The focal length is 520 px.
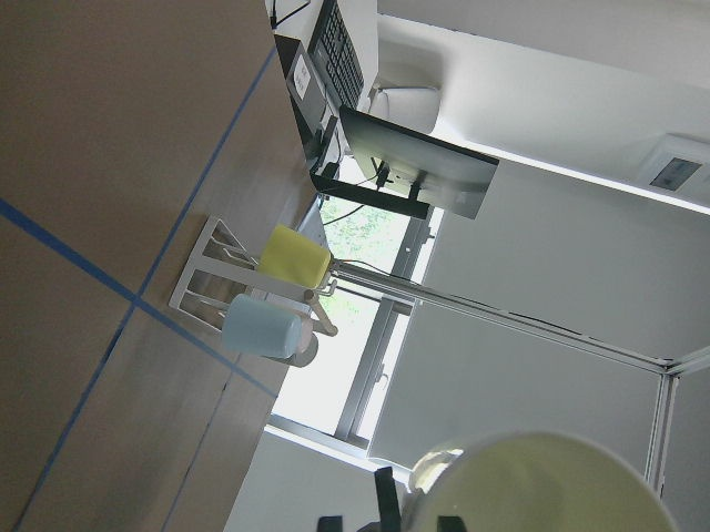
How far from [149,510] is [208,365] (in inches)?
9.13

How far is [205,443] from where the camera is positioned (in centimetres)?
93.4

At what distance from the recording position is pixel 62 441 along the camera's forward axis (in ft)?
1.75

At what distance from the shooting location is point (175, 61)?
52.3 cm

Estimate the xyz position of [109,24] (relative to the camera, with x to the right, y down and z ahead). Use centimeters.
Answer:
(-20.4, -20.2, 42.5)

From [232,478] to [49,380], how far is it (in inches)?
30.07

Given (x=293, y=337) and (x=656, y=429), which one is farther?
(x=656, y=429)

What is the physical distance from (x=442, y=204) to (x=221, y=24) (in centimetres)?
82.9

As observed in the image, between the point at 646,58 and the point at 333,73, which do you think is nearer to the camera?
the point at 333,73

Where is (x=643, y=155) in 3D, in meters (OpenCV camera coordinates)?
(1.375, -0.541, 2.455)

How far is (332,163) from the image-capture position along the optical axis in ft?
4.80

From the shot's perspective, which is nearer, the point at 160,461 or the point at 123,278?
the point at 123,278

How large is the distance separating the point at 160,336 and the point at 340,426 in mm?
2096

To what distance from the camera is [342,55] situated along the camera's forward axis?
1.26 metres

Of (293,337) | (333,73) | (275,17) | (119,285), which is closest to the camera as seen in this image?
(119,285)

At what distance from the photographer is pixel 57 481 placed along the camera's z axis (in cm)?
54.4

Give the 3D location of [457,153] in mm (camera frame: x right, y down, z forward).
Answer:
(188, -213, 951)

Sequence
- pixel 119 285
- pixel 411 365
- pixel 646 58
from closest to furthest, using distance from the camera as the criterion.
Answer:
1. pixel 119 285
2. pixel 646 58
3. pixel 411 365

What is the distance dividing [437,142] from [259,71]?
0.38 metres

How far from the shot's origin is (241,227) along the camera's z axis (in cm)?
80.0

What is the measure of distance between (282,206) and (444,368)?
1.82m

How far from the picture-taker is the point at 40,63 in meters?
0.38

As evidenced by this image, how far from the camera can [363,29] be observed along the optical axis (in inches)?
55.44
